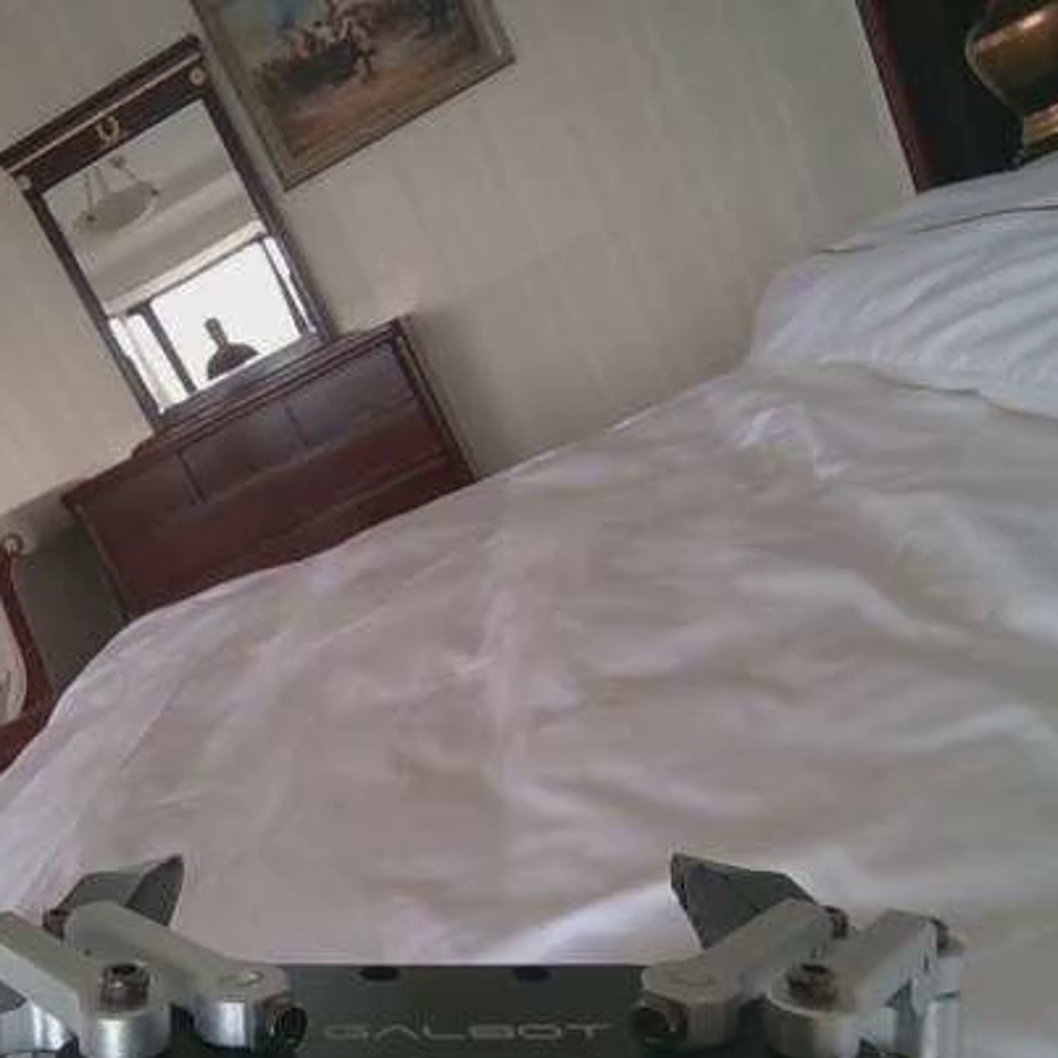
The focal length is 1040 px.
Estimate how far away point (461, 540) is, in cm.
122.4
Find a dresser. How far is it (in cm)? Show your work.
Position in the image: (335, 446)
Edges: (98, 552), (432, 398)
Span in pixels = sqrt((432 - 98)^2 + (552 - 398)^2) = 368 px
Actual span: about 112.7 cm
Depth = focal length * actual span / span in pixels = 1040 * 112.7 / 368 = 318.5 cm
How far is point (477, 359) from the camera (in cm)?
337.4
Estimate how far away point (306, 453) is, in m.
3.056
